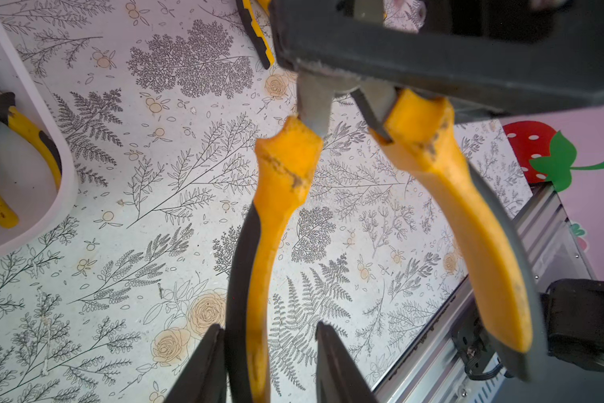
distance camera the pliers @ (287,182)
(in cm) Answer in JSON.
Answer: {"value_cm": 7.3}
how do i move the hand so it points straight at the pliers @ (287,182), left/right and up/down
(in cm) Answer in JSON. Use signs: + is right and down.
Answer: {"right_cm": 0.2, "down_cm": -5.5}
